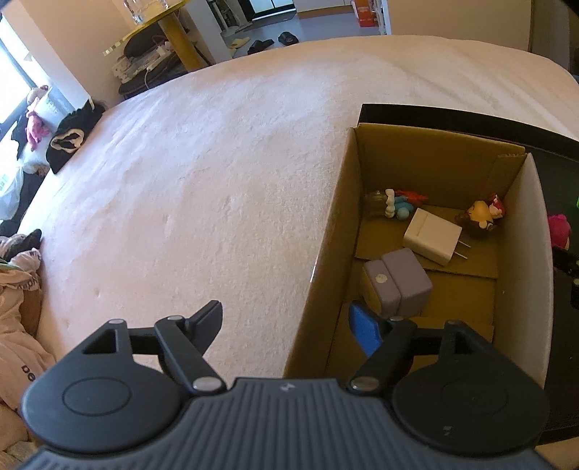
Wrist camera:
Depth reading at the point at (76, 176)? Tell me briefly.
61.4 centimeters, roughly.

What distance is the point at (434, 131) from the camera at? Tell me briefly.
Roughly 16.5 centimeters.

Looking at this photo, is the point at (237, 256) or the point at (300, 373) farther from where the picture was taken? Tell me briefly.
It's the point at (237, 256).

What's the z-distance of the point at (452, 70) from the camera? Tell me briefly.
About 34.8 centimeters.

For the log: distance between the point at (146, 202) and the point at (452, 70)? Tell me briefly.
Best guess: 59.4 centimeters.

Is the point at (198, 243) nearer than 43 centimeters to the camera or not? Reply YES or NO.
YES

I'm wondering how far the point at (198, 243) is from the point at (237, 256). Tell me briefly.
Best guess: 6.3 centimeters.

